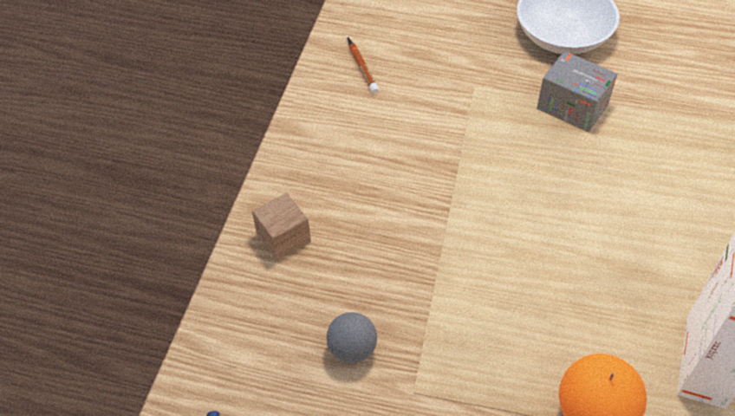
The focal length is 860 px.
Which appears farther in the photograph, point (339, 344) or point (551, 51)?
point (551, 51)

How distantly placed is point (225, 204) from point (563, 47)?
3.263ft

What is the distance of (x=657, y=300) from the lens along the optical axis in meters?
0.798

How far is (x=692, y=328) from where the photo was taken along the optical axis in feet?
2.461

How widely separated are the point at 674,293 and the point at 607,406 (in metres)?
0.179

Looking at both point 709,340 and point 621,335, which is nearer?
point 709,340

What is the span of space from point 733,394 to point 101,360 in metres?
1.181

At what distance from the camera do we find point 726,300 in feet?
2.123

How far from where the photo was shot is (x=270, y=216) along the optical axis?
817 millimetres

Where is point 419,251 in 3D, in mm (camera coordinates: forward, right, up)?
(837, 50, -43)

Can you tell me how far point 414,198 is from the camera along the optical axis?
0.876m

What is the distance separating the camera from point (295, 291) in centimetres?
81.2

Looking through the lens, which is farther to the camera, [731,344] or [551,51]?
[551,51]

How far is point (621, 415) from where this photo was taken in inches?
26.58

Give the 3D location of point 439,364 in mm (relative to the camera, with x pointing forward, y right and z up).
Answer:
(763, 63, -139)

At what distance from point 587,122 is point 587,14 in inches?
7.08

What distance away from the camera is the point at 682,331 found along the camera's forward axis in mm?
779
